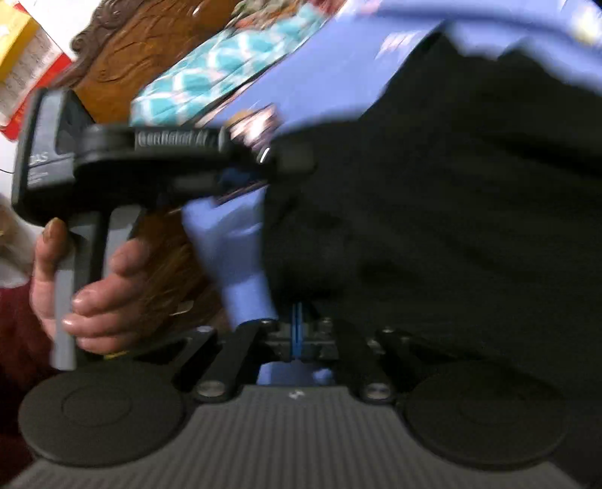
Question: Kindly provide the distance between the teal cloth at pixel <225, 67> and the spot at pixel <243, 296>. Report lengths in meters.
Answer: Around 0.58 meters.

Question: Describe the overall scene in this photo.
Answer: A large piece of black fabric lies on a blue sheet, with carved brown wood and a patterned teal and white cloth in the background. On the left, a hand in a dark red sleeve grips the handle of a black and grey device. Dark gripper parts fill the bottom of the view.

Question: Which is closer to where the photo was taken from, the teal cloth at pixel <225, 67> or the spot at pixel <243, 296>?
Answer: That would be the spot at pixel <243, 296>.

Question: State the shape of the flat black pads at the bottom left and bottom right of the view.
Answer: The pads are round, like discs.

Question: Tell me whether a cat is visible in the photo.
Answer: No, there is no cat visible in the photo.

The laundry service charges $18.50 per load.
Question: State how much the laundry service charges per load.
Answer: The laundry service charges $18.50 per load.

